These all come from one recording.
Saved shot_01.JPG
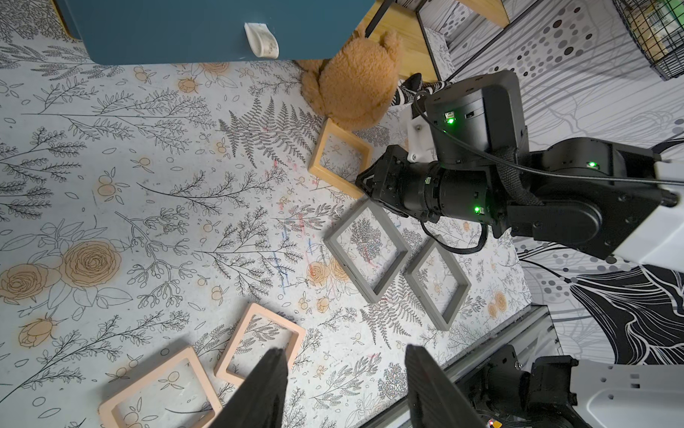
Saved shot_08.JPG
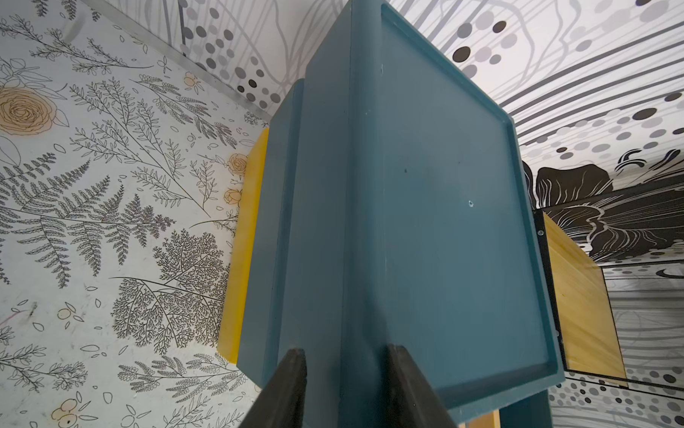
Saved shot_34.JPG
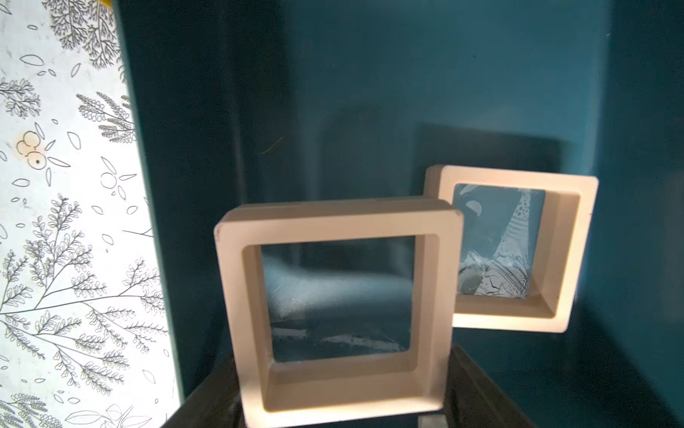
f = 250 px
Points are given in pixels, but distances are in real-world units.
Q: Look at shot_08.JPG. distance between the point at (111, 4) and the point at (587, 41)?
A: 48.2 centimeters
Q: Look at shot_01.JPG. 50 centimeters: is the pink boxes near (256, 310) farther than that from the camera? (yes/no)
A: No
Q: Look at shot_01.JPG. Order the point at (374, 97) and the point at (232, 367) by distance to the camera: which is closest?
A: The point at (232, 367)
